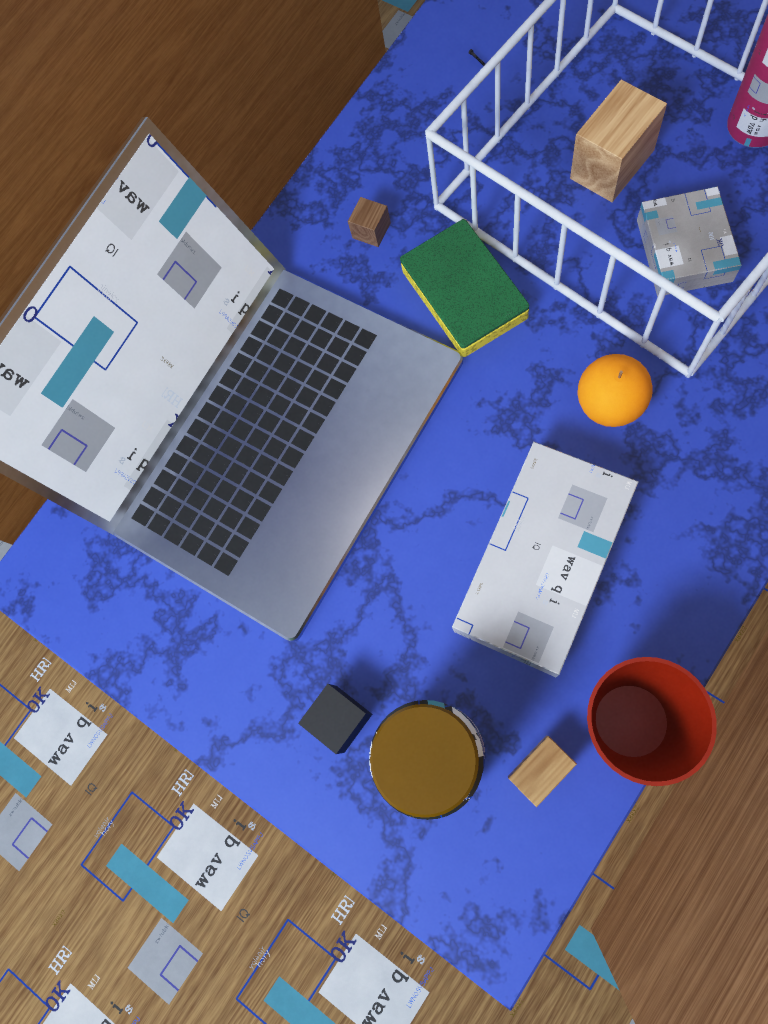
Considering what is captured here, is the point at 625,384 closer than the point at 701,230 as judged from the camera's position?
Yes

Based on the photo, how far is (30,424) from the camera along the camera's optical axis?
67.0cm

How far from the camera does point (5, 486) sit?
112.4 centimetres

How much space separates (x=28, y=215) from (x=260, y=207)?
44.4 centimetres

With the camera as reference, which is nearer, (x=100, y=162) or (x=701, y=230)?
(x=701, y=230)

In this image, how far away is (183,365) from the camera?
2.473 ft

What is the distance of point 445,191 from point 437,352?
174 millimetres

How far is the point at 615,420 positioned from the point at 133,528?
44.2 centimetres

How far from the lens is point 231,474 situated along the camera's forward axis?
0.753 m

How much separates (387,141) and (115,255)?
32.3cm

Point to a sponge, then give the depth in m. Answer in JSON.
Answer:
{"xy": [464, 287], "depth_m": 0.756}

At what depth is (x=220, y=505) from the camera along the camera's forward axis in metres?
0.746

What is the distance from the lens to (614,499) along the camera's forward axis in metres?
0.674

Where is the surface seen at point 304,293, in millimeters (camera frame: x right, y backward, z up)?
(-77, -791, 212)

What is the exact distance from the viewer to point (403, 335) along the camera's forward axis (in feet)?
2.514

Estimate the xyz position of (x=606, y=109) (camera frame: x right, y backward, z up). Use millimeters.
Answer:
(202, -740, 365)

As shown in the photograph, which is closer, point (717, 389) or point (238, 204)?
point (717, 389)

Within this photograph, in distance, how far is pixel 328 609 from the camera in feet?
2.369

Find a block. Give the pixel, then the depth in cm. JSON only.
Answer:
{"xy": [335, 719], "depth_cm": 65.8}
